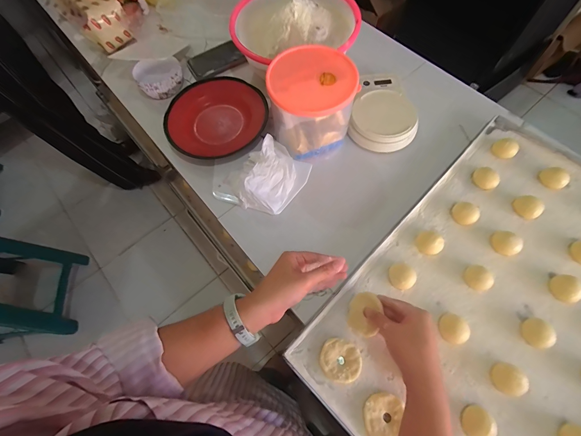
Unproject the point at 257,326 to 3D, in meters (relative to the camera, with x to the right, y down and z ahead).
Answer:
(-0.041, 0.133, 0.354)

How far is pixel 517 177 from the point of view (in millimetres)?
543

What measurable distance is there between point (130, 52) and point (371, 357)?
0.858 meters

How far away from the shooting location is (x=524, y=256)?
48.1cm

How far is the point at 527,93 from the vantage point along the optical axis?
5.342 feet

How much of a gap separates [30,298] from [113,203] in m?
0.561

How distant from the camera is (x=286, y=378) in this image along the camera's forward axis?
1.106 meters

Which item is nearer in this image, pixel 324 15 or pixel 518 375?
pixel 518 375

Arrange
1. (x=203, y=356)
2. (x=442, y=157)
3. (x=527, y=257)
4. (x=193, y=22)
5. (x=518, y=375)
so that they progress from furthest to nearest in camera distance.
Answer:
1. (x=193, y=22)
2. (x=442, y=157)
3. (x=527, y=257)
4. (x=518, y=375)
5. (x=203, y=356)

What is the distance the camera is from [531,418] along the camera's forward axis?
0.390 meters

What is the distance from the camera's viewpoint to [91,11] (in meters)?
0.626

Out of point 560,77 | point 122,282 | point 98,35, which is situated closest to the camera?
point 98,35

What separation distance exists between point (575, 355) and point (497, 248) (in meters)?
0.175

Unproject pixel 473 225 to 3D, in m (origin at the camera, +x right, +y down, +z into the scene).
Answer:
(0.324, 0.013, 0.512)

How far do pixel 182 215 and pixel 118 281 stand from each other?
1.394 ft

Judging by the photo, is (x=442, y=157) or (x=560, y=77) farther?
(x=560, y=77)

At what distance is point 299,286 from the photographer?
350 mm

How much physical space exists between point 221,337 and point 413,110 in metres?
0.520

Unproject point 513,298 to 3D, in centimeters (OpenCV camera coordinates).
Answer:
(35.2, 12.7, 45.7)

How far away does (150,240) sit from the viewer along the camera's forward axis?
1.406 meters

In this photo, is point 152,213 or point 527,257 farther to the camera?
point 152,213

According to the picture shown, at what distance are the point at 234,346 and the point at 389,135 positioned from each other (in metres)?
0.450

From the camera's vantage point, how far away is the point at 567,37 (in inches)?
55.97
